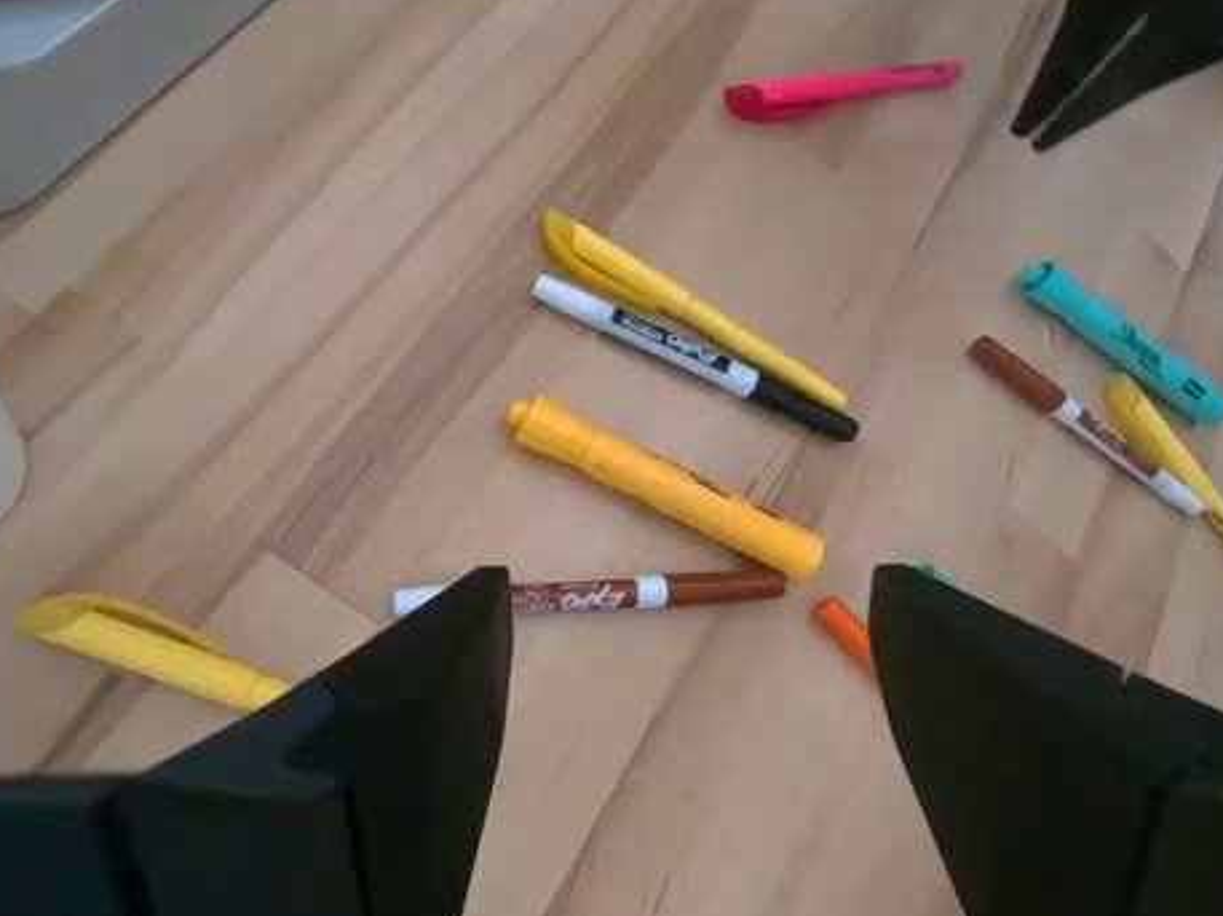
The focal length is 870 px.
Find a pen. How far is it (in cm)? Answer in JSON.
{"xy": [574, 303], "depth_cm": 31.2}
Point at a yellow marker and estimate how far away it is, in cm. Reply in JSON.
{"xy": [587, 253], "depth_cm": 31.8}
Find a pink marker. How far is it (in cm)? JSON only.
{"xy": [782, 100], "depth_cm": 36.8}
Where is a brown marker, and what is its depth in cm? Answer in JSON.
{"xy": [651, 590], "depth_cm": 29.3}
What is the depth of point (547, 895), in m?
0.266
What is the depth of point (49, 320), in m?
0.259
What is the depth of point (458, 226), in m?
0.313
